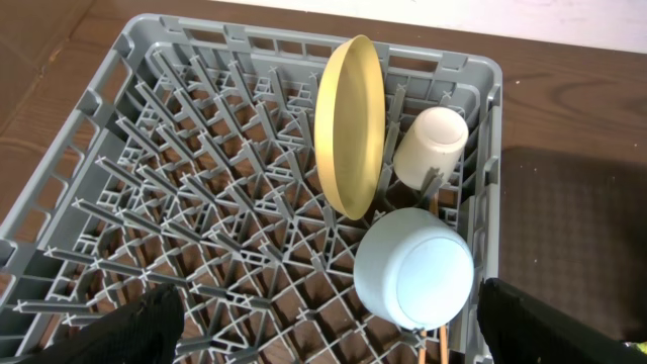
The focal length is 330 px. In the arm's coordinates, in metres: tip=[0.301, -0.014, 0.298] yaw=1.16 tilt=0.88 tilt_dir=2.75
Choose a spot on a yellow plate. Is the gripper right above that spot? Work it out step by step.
Yellow plate: at (349, 116)
Spot straight below the gripper: (329, 320)
Gap right in the image ≈ 0.022 m
Gap up in the image ≈ 0.212 m
Image right, in the arm's axes = (cos(yaw), sin(yaw)) = (cos(1.16), sin(1.16)) = (0.399, 0.917)
Image up, in the arm's axes = (-sin(yaw), cos(yaw)) = (-0.917, 0.399)
Move = gap right × image right + gap up × image up = 0.022 × (0.399, 0.917) + 0.212 × (-0.917, 0.399) = (-0.186, 0.105) m
New position = tip + move = (0.301, -0.014) + (-0.186, 0.105) = (0.115, 0.091) m
Distance to move = √((-0.186)² + 0.105²) = 0.214 m
Lined up (within 0.02 m)? 0.214 ≥ 0.02, so no
